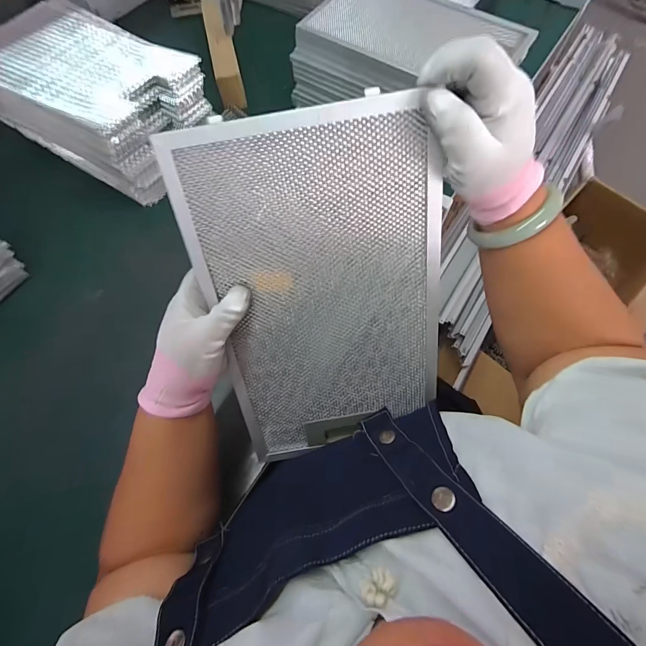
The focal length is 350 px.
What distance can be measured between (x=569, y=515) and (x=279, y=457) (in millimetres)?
292

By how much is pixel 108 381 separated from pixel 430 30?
2.872 feet

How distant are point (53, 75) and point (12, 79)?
0.176ft

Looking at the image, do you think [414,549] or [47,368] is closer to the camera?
[414,549]

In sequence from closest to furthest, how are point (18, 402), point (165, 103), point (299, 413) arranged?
1. point (299, 413)
2. point (18, 402)
3. point (165, 103)

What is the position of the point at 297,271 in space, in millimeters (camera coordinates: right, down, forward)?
(-22, -44, 296)

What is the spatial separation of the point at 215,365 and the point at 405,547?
192 mm

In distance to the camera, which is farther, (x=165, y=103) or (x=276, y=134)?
(x=165, y=103)

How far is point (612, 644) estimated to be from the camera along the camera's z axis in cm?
13.7

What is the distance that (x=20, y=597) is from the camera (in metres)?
0.47

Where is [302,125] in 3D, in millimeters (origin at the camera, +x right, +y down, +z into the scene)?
(-14, -140, 246)

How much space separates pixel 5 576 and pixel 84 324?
1.160ft

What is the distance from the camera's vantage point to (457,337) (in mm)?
674

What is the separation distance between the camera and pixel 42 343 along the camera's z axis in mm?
526

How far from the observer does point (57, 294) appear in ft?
1.76

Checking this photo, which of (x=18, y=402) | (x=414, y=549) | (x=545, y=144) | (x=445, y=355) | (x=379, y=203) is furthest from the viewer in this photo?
(x=545, y=144)

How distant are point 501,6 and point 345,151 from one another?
102.1cm

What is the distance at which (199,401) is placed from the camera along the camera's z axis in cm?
31.7

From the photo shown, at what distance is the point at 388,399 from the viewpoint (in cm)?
37.0

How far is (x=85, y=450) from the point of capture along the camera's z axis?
1.844 feet

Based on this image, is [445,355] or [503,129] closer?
[503,129]

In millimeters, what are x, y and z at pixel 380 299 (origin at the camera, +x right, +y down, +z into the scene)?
(52, -21, 312)

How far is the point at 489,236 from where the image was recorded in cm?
30.2
